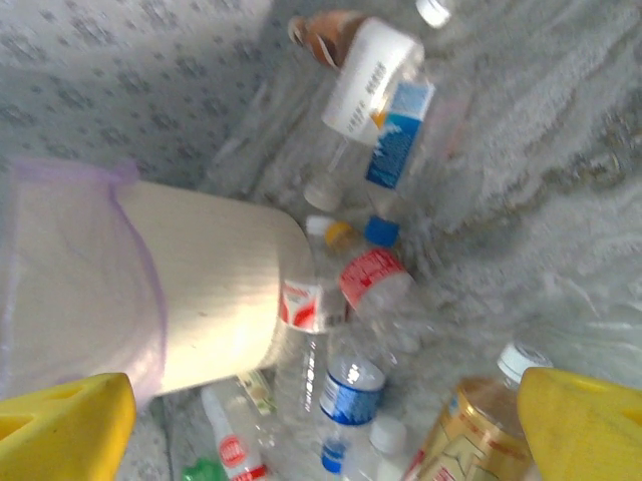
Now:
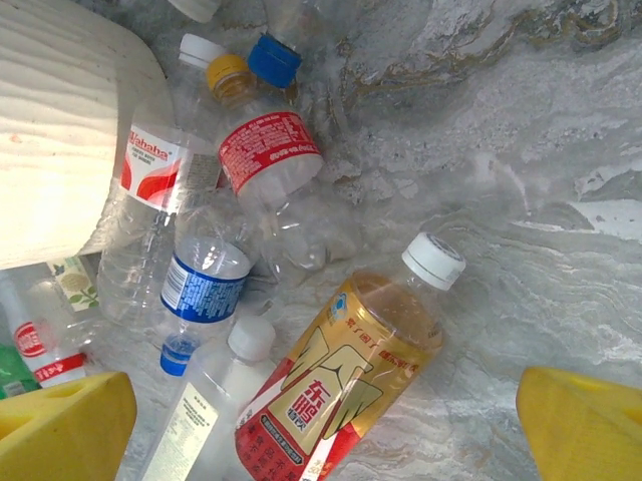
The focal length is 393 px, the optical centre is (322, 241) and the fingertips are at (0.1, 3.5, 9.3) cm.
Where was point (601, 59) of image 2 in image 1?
[617, 194]
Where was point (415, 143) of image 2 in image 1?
[494, 271]
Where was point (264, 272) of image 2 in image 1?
[396, 383]
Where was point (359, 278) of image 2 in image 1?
[465, 382]
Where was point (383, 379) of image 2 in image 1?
[496, 466]
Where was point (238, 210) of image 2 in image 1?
[370, 336]
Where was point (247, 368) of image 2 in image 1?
[387, 461]
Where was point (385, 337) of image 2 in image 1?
[490, 429]
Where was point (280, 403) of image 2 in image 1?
out of view
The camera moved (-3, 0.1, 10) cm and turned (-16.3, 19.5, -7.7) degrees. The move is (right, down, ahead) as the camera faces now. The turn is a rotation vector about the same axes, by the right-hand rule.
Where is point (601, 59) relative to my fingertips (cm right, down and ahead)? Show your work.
Match in image 1: (617, 194)
Lens distortion: small
Without the rotation = (617, 194) rotated by (16.3, -19.5, 7.7) degrees = (465, 120)
Parallax in x = 465 - 601 = -136 px
Pixels from centre = 465 - 322 = 143 px
Depth = (focal length * move right - pixels from centre * move ahead) / parallax = (393 * (-3) - 143 * 10) / (-136) = (-1179 - 1430) / (-136) = -2609 / (-136) = 19.2 cm
Right of the camera ~ 13.8 cm
Down from the camera ~ -9.0 cm
Offset = (right, down, depth) - fingertips = (13.8, -9.0, 19.2) - (0.1, 3.5, 9.3) = (13.7, -12.5, 9.9) cm
Would the fingertips close on that exact spot? no
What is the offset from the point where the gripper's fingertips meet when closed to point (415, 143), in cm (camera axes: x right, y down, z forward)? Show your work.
Match in image 1: (494, 271)
Lens distortion: small
Without the rotation = (494, 271) rotated by (16.3, -19.5, 7.7) degrees = (353, 172)
Parallax in x = 353 - 415 = -62 px
Pixels from centre = 353 - 322 = 31 px
Depth = (focal length * move right - pixels from centre * move ahead) / parallax = (393 * (-3) - 31 * 10) / (-62) = (-1179 - 310) / (-62) = -1489 / (-62) = 24.0 cm
Right of the camera = (x - centre x) * depth / focal length = (415 - 322) * 24.0 / 393 = 5.7 cm
Down from the camera = (y - centre y) * depth / focal length = (143 - 241) * 24.0 / 393 = -6.0 cm
Offset = (right, down, depth) - fingertips = (5.7, -6.0, 24.0) - (0.1, 3.5, 9.3) = (5.6, -9.5, 14.7) cm
Would the fingertips close on that exact spot? no
